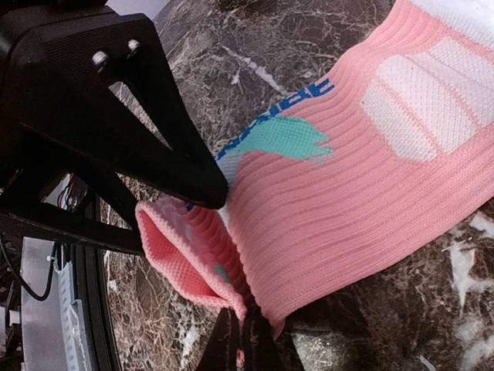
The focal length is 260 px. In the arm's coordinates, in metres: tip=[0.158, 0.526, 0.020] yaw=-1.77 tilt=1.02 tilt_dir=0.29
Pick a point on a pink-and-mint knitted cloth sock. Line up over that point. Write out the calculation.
Pink-and-mint knitted cloth sock: pixel (359, 169)
Where the gripper would land: (254, 318)
Offset right in the picture ~ 0.051 m
Offset up in the picture ~ 0.050 m
Picture right, in the arm's axes = (cos(yaw), sin(yaw)) = (cos(-1.77), sin(-1.77)) = (-0.198, -0.980)
Picture up, in the arm's axes = (-sin(yaw), cos(yaw)) = (0.980, -0.198)
Move = offset right * picture right + offset up * picture up = 0.051 * (-0.198, -0.980) + 0.050 * (0.980, -0.198) = (0.039, -0.060) m
Target = tip + move = (0.158, 0.526) + (0.039, -0.060) = (0.197, 0.466) m
Distance to move = sqrt(0.039**2 + (-0.060)**2) = 0.072 m
Already lined up (within 0.02 m)? 0.072 >= 0.02, so no
